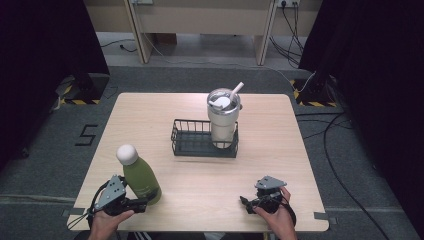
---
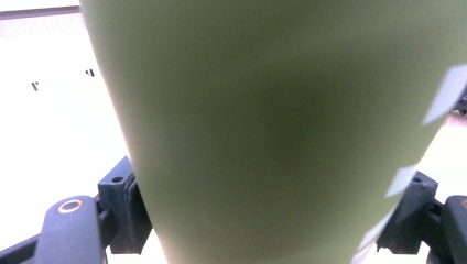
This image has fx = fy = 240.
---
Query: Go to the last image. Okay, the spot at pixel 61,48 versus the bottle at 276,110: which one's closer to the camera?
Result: The bottle at 276,110 is closer to the camera.
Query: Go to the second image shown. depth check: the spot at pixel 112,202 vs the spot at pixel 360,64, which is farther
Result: The spot at pixel 112,202 is the farther one.
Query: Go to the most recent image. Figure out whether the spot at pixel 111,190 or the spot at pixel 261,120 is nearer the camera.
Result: Pretty sure it's the spot at pixel 261,120.
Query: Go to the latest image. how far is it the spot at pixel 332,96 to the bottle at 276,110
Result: It's about 0.4 inches.
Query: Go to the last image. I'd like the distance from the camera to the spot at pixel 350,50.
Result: About 1.4 inches.
